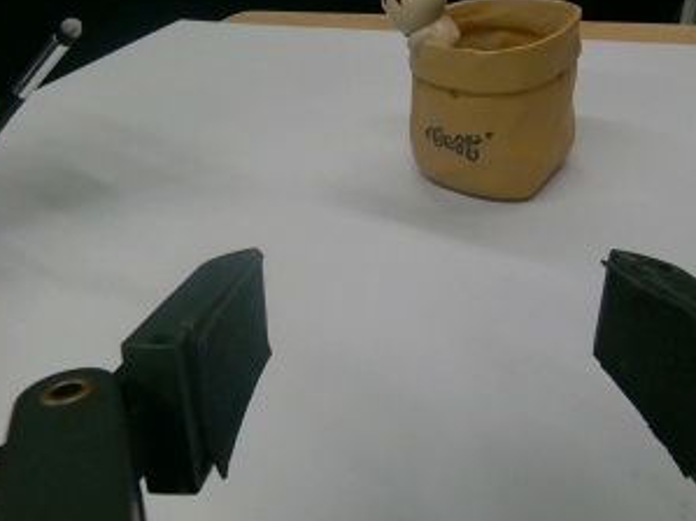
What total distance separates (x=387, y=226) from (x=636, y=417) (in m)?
0.14

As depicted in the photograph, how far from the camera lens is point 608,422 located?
156 millimetres

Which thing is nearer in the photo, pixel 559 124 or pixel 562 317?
pixel 562 317

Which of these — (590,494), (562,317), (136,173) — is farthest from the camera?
(136,173)

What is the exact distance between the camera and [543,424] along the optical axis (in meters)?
0.16

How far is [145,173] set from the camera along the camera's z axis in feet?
1.18

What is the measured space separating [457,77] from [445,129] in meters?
0.03

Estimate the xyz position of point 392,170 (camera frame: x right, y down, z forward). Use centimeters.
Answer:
(2.6, -5.2, 29.5)

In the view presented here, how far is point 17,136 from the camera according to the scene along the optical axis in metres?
0.46

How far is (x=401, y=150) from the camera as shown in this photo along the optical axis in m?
0.31

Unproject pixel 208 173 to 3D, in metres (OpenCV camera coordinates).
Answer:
(-0.091, -0.057, 0.341)

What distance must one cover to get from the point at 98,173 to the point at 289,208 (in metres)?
0.17

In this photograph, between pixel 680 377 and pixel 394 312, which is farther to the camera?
pixel 394 312

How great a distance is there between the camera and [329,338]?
0.21m

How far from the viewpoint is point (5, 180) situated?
39.5cm

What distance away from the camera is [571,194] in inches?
9.57

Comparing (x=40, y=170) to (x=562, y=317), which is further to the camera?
(x=40, y=170)

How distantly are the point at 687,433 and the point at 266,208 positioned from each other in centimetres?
24.9

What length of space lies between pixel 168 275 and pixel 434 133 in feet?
0.50

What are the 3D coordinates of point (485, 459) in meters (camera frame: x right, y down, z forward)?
(0.044, 0.063, 0.157)

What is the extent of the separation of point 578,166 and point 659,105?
80 millimetres

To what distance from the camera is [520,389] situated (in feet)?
0.56

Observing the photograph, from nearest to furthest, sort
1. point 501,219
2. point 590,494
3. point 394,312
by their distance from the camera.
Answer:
point 590,494
point 394,312
point 501,219
